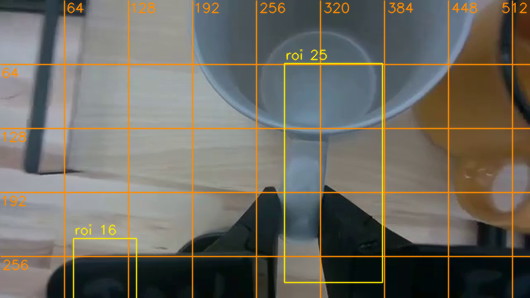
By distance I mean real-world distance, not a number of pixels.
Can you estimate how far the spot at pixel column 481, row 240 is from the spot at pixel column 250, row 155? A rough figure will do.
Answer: The distance is about 33cm.
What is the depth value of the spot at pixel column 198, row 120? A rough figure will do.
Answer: I'd say 21cm.
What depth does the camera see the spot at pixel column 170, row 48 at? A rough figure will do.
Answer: Depth: 22cm.
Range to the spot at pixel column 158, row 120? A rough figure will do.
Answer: It's about 21cm away.
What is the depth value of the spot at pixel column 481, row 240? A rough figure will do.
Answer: Roughly 33cm.
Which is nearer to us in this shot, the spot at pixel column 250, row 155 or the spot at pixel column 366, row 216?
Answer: the spot at pixel column 366, row 216
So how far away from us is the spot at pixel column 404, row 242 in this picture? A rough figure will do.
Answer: It's roughly 6cm from the lens.
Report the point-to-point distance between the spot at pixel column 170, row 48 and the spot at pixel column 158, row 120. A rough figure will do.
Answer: It comes to 6cm.
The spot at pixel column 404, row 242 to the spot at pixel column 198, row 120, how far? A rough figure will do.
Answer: Roughly 18cm.
